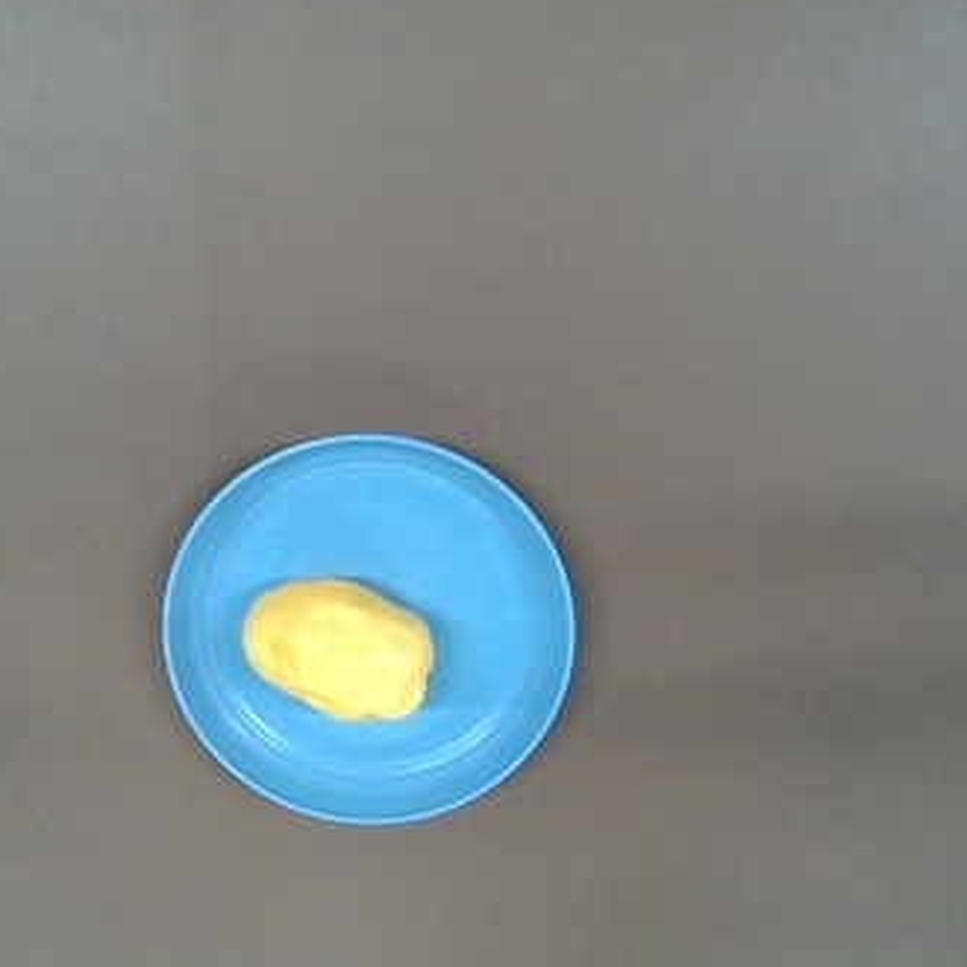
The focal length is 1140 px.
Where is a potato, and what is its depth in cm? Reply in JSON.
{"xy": [336, 645], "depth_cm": 52.0}
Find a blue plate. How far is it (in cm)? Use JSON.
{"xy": [480, 745], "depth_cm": 57.0}
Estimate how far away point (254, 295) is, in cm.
52.2
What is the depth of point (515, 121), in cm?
49.8
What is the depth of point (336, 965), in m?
0.622
